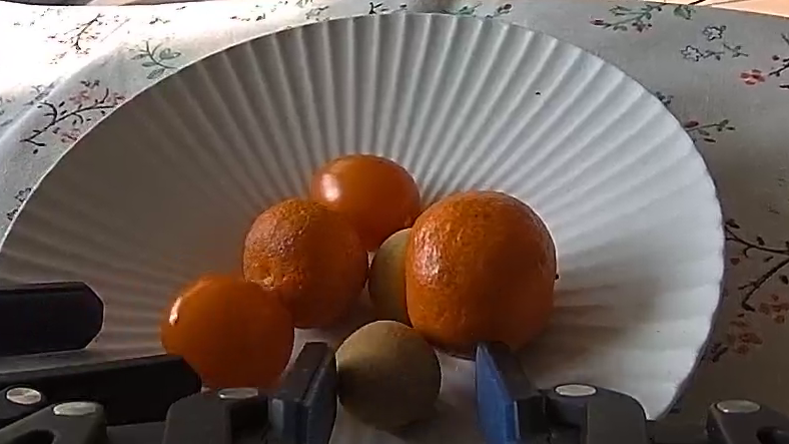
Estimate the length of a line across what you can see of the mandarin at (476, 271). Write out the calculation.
Real span ≈ 3.5 cm
Edge pixels: (406, 271), (556, 271)
Span in the image = 556 - 406 = 150 px
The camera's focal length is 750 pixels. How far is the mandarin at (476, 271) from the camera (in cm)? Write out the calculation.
Depth = focal length × real span / span in the image = 750 × 3.5 / 150 = 17.5 cm
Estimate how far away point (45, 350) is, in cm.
16.7
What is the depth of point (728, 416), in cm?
8.6
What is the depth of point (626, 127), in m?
0.22
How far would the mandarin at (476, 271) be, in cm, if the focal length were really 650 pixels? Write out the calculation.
Depth = focal length × real span / span in the image = 650 × 3.5 / 150 = 15.2 cm
